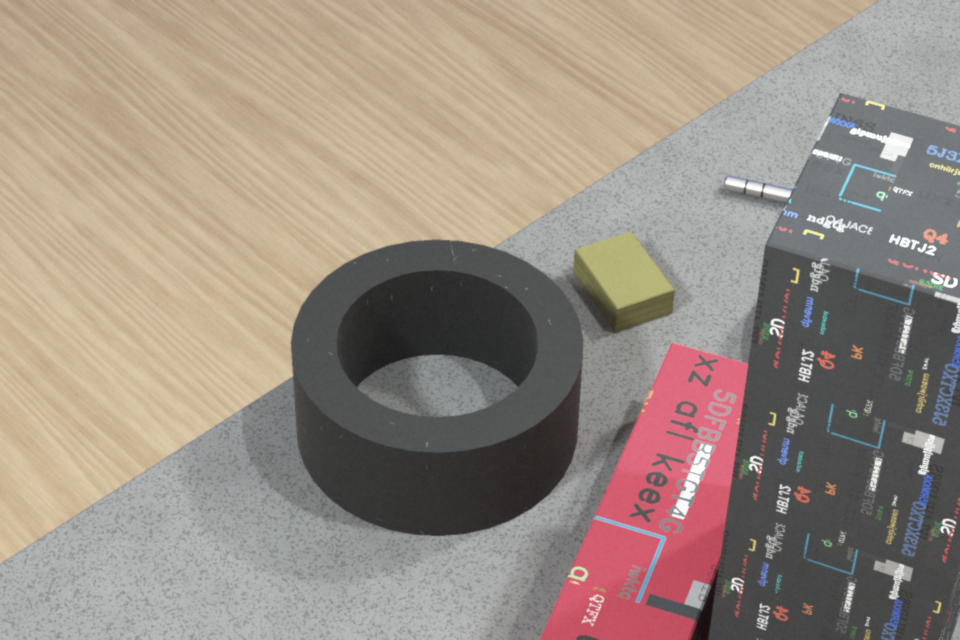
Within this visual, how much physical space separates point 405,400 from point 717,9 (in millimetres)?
1680

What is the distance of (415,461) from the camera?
2.729 feet

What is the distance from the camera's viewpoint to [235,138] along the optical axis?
236.3cm

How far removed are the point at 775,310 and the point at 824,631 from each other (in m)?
0.141

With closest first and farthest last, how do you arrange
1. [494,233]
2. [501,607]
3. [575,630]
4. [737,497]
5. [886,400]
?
[886,400], [737,497], [575,630], [501,607], [494,233]

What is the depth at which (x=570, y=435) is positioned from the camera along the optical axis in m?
0.873

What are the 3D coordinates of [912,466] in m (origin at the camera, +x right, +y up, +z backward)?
(0.129, -0.044, -0.684)

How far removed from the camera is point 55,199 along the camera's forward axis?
2.296 m

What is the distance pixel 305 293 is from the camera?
2.210 m

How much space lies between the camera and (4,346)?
7.072 ft

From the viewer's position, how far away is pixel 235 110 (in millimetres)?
2394

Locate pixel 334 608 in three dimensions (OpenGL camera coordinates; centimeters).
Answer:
(-5.3, -10.5, -83.8)

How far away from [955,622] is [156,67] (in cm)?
173.6

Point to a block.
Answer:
(623, 281)

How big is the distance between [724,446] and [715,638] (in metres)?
0.089

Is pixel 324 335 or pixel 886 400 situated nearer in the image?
pixel 886 400

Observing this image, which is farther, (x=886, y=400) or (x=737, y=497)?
(x=737, y=497)

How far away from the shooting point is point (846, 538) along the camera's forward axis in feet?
2.354
